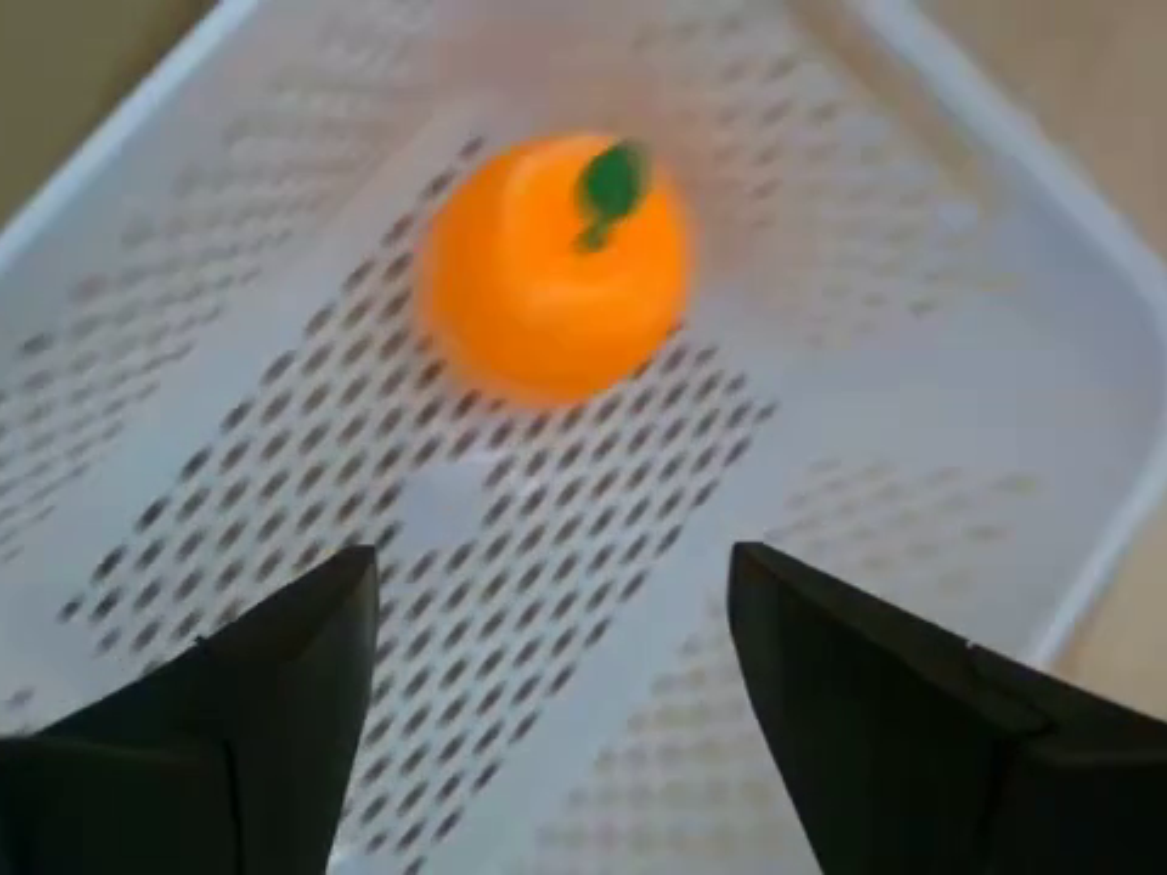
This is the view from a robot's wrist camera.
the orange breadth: 5.2 cm
